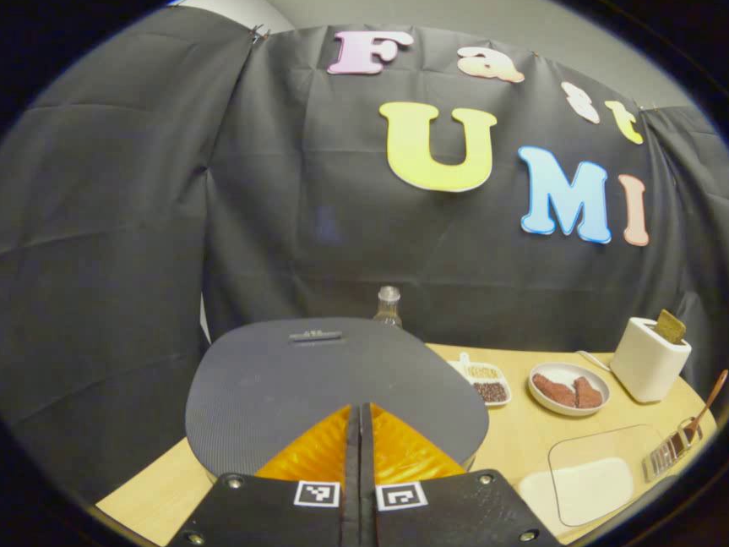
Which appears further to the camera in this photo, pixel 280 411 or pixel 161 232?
pixel 161 232

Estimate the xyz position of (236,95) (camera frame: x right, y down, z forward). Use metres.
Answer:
(-0.458, -0.733, 0.688)

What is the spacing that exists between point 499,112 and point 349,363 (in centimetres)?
86.3

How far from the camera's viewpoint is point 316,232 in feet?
2.373

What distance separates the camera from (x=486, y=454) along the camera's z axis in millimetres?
286

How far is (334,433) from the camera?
11.3cm

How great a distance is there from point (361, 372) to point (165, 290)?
0.704m

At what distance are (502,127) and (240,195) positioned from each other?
0.824 meters

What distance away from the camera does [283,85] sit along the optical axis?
68.0 cm

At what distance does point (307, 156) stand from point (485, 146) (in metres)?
0.505

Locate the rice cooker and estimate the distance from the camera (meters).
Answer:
(295, 382), 0.179 meters

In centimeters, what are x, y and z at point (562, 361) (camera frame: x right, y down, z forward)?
(54.1, 26.5, 55.4)

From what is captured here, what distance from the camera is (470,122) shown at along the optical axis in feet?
2.016

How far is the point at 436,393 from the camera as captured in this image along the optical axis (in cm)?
17.1

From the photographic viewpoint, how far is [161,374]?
22.49 inches

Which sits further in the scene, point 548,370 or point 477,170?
point 477,170

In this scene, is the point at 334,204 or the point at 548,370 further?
the point at 334,204

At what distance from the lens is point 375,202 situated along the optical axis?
2.258 feet
